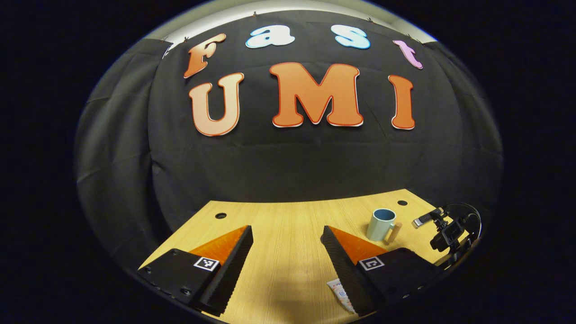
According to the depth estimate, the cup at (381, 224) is 0.318 meters from the camera.
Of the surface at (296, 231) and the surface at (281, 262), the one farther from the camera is the surface at (296, 231).
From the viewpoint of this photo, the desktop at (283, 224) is 0.511 meters away.
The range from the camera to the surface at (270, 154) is 0.626 meters.
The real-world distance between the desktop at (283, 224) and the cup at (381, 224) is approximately 0.351 meters.
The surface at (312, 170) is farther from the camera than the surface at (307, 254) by 0.291 meters.
